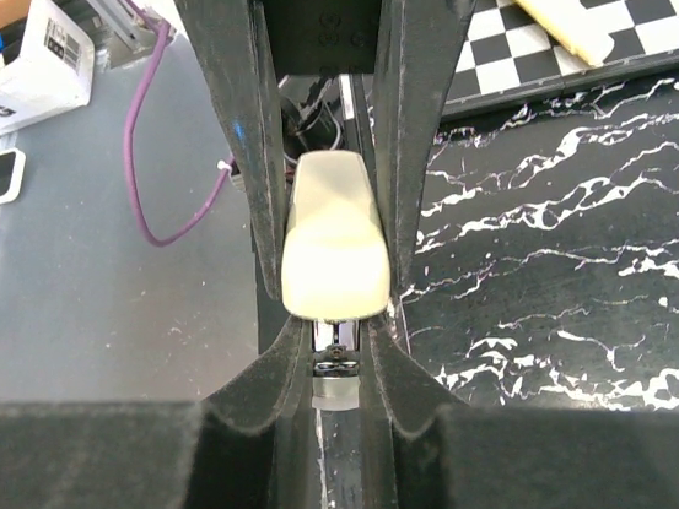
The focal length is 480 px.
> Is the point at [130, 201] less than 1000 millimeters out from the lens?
yes
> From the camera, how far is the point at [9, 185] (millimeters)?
643 millimeters
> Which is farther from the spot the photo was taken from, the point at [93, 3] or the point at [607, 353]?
the point at [93, 3]
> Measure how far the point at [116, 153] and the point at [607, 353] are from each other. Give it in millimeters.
591 millimeters
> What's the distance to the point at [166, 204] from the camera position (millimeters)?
555 millimeters
